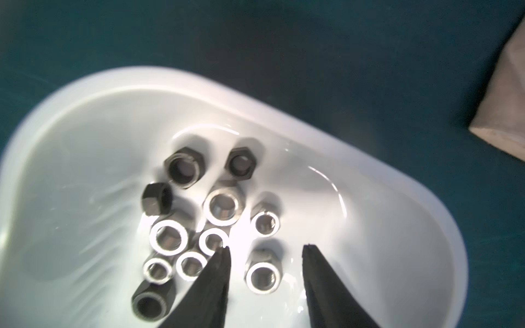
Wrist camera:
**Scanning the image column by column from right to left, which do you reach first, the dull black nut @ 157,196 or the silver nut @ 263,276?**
the silver nut

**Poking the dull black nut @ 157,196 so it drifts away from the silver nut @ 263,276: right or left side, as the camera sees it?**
right

